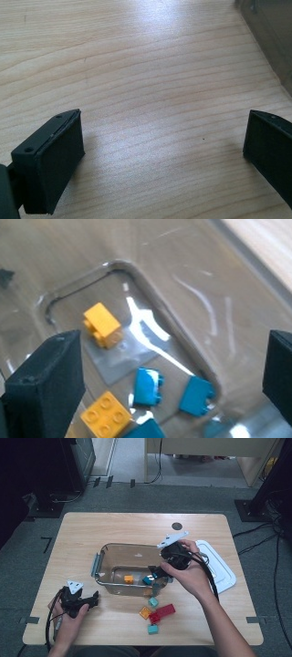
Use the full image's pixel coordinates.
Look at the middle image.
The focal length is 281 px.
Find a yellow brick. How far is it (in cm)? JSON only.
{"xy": [102, 325], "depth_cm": 25.0}
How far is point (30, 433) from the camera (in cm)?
6.9
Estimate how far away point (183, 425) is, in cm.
24.9
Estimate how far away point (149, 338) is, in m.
0.283
